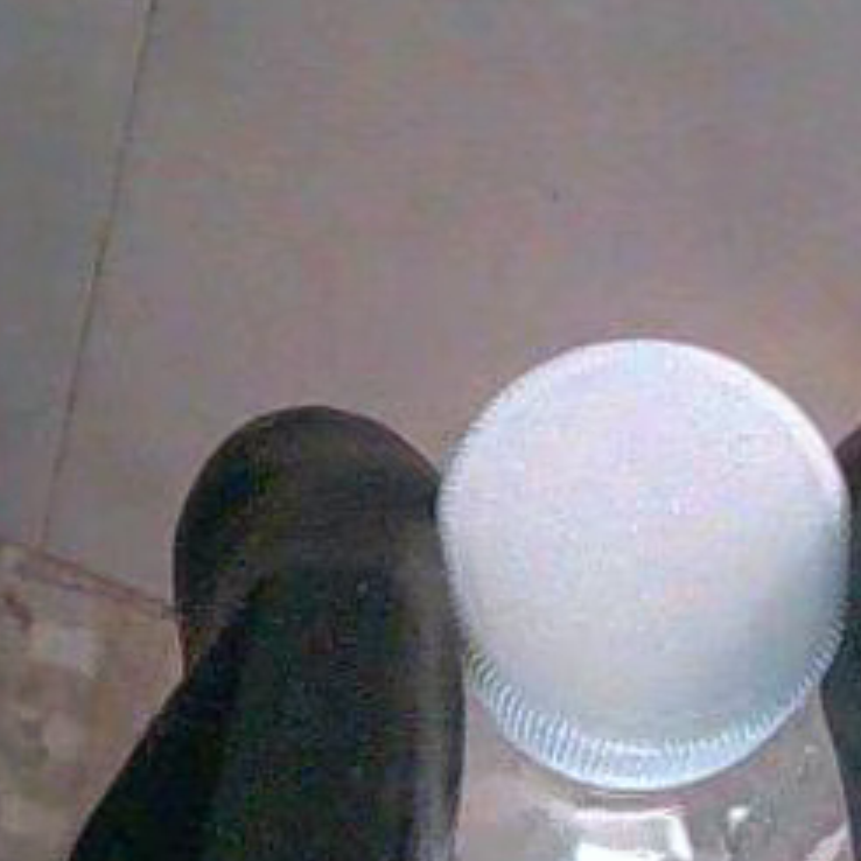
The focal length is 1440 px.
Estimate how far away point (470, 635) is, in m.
0.089
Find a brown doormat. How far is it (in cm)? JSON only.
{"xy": [8, 673], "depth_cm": 71.6}
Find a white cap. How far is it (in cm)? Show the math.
Position in the image: (638, 502)
Opposite edges: (605, 344), (700, 774)
Apparent span = √((700 - 605)² + (774 - 344)²) = 440 px
Real span ≈ 2.8 cm
Distance = focal length × real span / apparent span = 1440 × 2.8 / 440 = 9.2 cm
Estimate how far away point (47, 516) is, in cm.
70.5
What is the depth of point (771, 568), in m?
0.089
